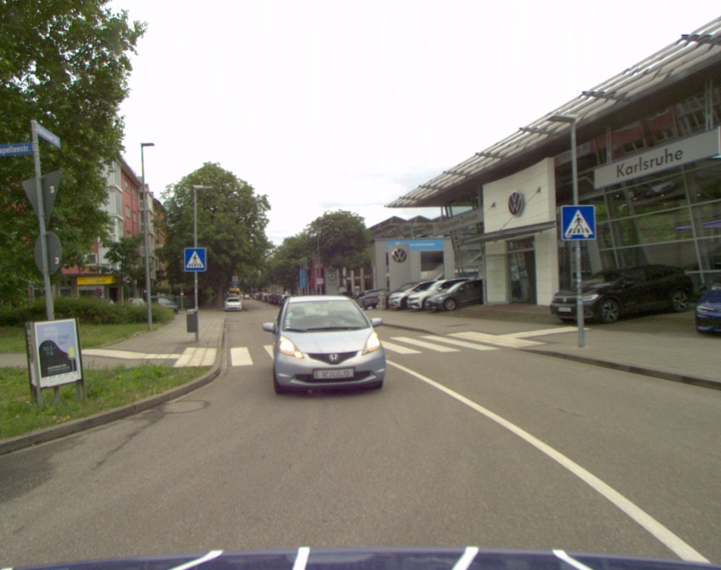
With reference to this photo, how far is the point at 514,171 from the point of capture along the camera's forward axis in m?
25.7

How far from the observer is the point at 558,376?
9.30 m

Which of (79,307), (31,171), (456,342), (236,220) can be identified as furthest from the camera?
(236,220)

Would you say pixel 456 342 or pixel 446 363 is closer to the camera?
pixel 446 363

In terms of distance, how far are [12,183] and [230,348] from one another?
11.2 meters

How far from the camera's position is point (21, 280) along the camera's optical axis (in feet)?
56.1

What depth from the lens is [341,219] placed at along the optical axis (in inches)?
2251

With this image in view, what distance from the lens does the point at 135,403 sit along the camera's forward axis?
718 cm

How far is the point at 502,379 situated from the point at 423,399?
2259 millimetres

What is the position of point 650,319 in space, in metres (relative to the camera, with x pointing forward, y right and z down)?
(16.79, 8.99, 1.09)

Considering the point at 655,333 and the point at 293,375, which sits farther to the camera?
the point at 655,333

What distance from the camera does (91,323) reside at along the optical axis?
81.5 ft

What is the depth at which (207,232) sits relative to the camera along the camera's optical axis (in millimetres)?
49395

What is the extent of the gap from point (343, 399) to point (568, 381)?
13.0ft

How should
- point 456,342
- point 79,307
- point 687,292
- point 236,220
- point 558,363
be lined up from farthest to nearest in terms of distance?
point 236,220, point 79,307, point 687,292, point 456,342, point 558,363

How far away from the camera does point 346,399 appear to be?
301 inches

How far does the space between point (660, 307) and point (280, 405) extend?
13.9m

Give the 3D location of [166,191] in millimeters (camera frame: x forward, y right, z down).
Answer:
(57341, -23304, -11186)

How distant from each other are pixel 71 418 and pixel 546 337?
12.5 metres

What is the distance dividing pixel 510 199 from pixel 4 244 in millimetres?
22126

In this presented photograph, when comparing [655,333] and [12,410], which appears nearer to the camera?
[12,410]

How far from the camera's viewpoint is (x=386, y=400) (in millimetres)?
7513

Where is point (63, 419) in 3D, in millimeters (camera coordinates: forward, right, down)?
(5927, -3822, 1721)
